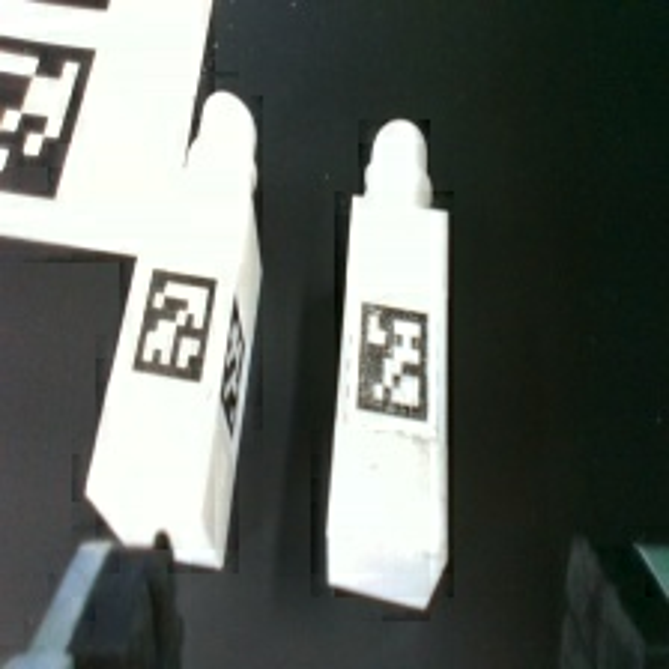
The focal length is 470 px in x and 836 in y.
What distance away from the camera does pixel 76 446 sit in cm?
15.7

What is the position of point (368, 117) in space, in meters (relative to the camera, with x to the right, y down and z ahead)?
(0.013, -0.051, 0.203)

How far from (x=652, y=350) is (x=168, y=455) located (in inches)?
6.56

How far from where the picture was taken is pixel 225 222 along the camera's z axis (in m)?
0.149

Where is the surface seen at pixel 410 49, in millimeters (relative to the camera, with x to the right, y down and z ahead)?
(33, -72, 216)

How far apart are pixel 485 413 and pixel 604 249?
67 millimetres

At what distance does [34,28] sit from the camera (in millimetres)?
214

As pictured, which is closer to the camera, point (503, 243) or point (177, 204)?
point (177, 204)

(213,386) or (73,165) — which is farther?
(73,165)

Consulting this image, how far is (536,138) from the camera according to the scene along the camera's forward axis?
0.201 meters

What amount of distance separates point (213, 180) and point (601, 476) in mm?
141

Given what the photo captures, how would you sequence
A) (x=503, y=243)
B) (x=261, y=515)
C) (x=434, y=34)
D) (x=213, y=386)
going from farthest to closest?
(x=434, y=34) → (x=503, y=243) → (x=261, y=515) → (x=213, y=386)

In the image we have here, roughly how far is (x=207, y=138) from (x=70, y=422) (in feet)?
0.234

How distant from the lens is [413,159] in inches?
6.48

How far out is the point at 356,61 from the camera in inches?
8.38

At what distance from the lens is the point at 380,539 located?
4.73 inches

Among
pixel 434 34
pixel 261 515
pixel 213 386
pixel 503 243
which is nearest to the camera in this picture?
pixel 213 386

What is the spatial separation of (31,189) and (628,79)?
0.839 ft

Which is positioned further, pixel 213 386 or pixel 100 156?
pixel 100 156

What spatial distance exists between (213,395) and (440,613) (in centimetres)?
7.7

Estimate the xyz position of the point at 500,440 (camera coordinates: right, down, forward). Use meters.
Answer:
(0.055, 0.021, 0.161)

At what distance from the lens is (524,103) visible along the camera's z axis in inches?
8.16

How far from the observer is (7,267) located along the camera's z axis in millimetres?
177
